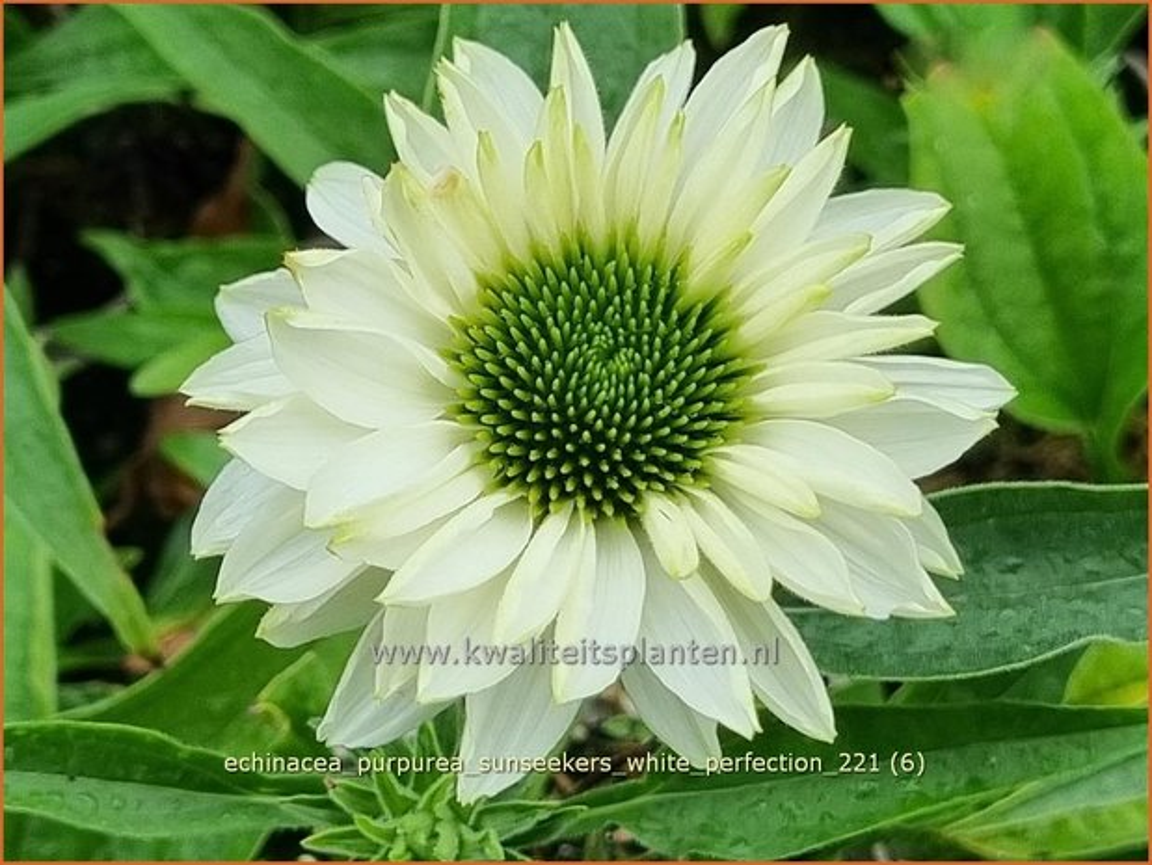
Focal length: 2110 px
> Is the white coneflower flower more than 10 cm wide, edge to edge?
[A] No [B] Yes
A
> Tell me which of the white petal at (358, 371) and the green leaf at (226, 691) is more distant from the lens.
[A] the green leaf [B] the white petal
A
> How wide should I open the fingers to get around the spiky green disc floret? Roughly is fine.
3 cm.
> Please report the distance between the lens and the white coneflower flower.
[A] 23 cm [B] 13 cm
A
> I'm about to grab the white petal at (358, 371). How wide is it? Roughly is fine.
1 cm.
